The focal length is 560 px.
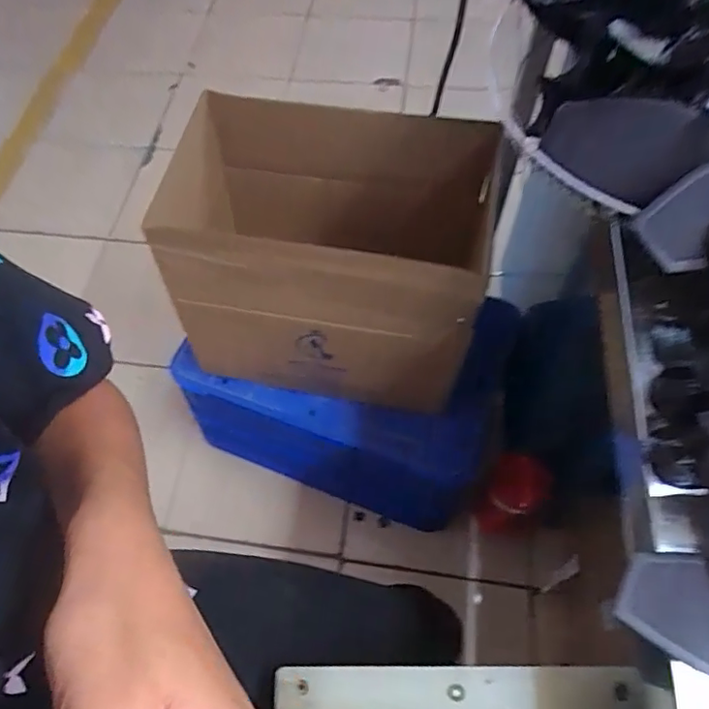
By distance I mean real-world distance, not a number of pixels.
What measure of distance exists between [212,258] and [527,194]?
0.716 meters

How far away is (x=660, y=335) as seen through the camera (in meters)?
0.469

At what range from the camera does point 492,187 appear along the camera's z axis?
35.10 inches

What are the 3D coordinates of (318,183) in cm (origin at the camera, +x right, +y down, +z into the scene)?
(-6.4, -28.3, 95.0)

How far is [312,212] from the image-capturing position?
1.019 metres

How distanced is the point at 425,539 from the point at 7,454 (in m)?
0.993

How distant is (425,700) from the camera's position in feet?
1.405

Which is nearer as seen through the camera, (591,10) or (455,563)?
(591,10)

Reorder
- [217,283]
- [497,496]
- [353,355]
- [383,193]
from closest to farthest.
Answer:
[217,283], [353,355], [383,193], [497,496]

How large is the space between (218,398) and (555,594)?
0.735m

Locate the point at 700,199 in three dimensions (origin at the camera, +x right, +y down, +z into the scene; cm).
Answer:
(24.4, -10.9, 42.6)

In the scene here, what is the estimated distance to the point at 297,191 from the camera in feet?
3.204

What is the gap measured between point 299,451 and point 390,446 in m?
0.195

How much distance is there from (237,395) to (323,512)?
379 millimetres

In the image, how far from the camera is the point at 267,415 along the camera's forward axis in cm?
98.4

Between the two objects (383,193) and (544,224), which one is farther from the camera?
(544,224)

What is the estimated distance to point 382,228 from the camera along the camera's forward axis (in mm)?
1019

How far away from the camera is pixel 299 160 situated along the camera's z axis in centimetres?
91.8

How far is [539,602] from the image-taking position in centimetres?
107.9

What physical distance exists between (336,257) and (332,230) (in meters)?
0.377

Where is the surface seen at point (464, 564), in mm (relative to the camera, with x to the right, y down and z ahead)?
(217, 421, 1114)

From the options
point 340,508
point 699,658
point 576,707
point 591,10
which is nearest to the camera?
point 699,658
